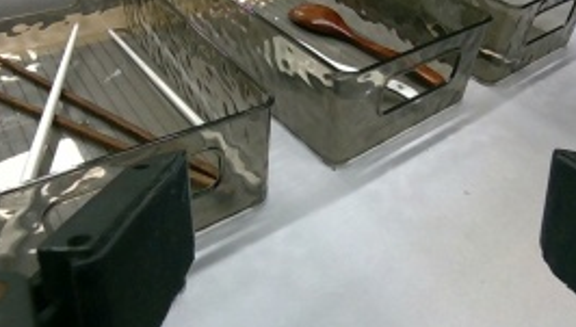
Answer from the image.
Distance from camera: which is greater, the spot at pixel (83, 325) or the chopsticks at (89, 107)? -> The chopsticks at (89, 107).
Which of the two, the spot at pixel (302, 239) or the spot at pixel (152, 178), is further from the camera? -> The spot at pixel (302, 239).
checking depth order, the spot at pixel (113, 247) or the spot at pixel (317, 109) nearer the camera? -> The spot at pixel (113, 247).
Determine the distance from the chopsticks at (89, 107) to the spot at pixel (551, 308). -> Approx. 32.7 cm.
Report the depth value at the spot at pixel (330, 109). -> Approx. 29.2 cm.
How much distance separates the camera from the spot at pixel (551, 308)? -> Approx. 24.6 cm.
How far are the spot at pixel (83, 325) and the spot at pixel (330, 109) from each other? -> Approx. 23.8 cm.
